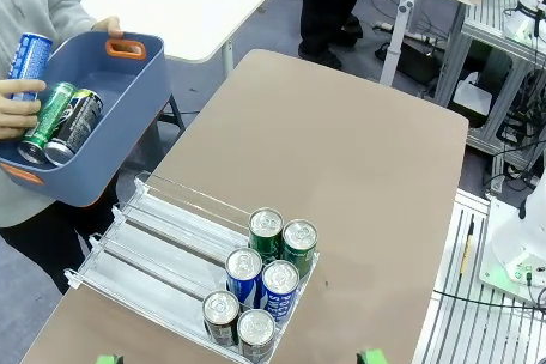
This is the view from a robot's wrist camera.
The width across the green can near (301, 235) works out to 45 mm.
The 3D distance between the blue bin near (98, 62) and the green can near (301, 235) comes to 464 mm.
